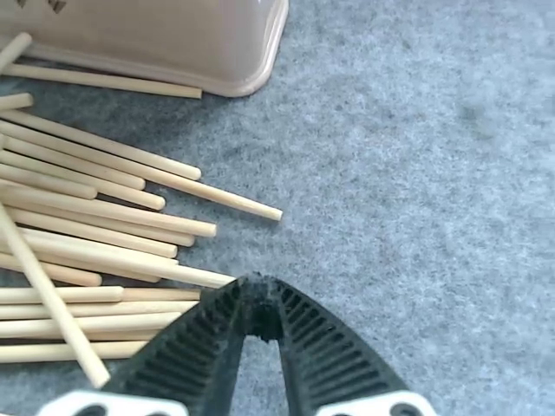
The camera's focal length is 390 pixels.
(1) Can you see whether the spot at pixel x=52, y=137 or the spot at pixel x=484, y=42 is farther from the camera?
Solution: The spot at pixel x=484, y=42
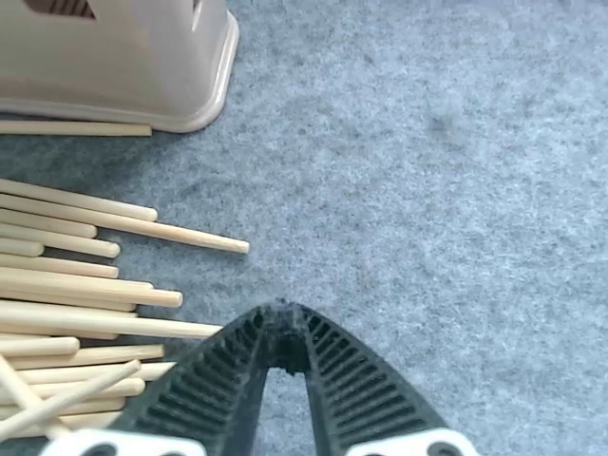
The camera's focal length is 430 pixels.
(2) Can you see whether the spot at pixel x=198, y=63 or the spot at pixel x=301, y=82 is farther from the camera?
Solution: The spot at pixel x=301, y=82
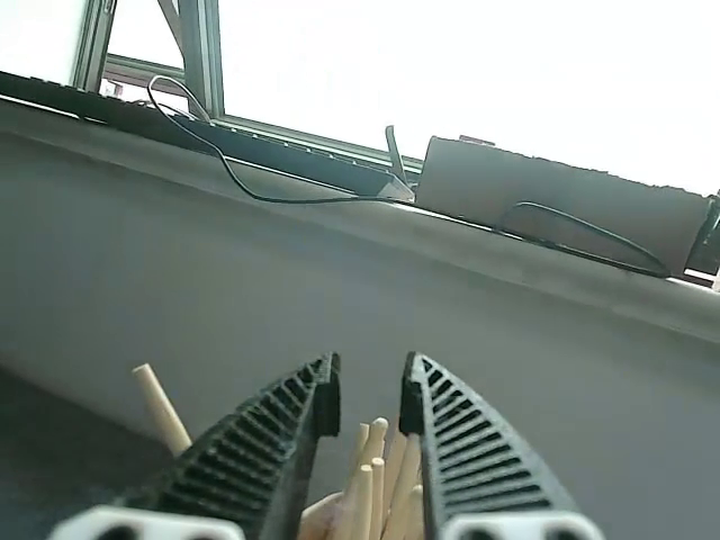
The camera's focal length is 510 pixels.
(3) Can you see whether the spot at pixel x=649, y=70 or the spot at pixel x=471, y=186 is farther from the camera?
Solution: The spot at pixel x=649, y=70
